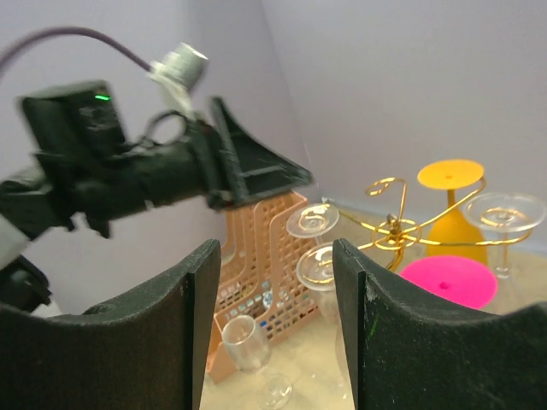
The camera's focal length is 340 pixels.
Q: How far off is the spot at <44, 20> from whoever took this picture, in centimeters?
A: 66.1 centimeters
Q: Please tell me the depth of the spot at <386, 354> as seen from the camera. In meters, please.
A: 0.075 meters
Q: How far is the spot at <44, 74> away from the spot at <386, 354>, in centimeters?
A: 84.7 centimeters
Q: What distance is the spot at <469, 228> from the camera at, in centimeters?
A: 43.3 centimeters
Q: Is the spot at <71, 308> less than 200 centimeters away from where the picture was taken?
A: yes
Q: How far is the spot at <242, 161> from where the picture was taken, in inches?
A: 11.9 inches
